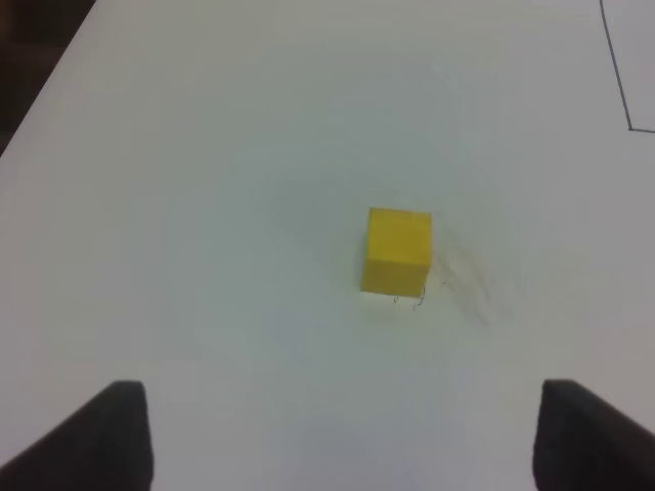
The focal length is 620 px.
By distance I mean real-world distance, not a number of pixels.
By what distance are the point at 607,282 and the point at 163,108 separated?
0.355m

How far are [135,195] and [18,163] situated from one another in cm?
9.6

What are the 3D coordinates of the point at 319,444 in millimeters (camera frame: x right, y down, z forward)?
(-4, 114, 353)

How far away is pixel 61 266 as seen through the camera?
1.373 ft

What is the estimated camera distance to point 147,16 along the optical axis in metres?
0.569

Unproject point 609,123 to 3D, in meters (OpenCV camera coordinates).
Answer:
(0.223, -0.094, 0.496)

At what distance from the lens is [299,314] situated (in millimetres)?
399

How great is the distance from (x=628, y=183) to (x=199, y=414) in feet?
1.125

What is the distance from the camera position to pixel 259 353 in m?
0.383

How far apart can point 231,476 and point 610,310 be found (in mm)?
255

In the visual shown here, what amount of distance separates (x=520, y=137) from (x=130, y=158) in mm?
300

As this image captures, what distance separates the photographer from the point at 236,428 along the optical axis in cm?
35.8

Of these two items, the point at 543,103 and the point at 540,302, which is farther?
the point at 543,103

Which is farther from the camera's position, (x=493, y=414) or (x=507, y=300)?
(x=507, y=300)

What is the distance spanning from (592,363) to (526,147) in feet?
0.580

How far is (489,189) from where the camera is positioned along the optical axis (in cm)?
45.7

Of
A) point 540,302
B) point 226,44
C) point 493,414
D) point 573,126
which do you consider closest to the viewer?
point 493,414

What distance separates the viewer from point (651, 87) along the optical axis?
1.705 feet

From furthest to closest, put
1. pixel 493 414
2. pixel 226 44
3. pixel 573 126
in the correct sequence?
pixel 226 44 → pixel 573 126 → pixel 493 414

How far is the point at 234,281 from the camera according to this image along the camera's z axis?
412mm

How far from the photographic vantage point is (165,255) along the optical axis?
1.389 feet

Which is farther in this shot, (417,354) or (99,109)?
(99,109)

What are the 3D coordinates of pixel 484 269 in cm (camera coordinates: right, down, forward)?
(10.6, 1.8, 41.8)
